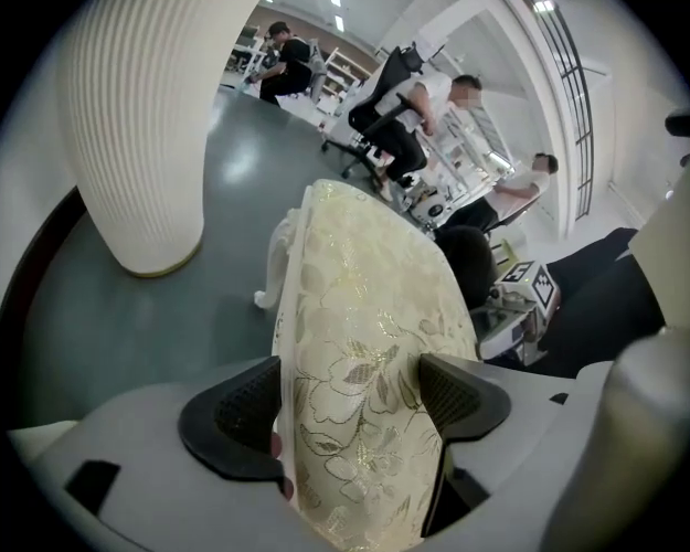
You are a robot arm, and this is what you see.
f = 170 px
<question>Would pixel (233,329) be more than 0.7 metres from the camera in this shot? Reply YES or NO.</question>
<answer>NO</answer>
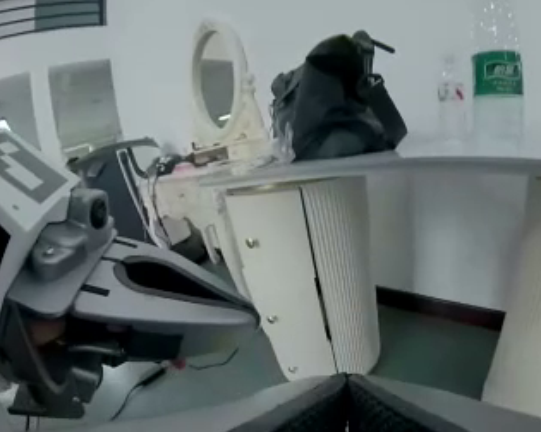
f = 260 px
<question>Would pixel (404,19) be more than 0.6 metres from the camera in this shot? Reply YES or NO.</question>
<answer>YES</answer>
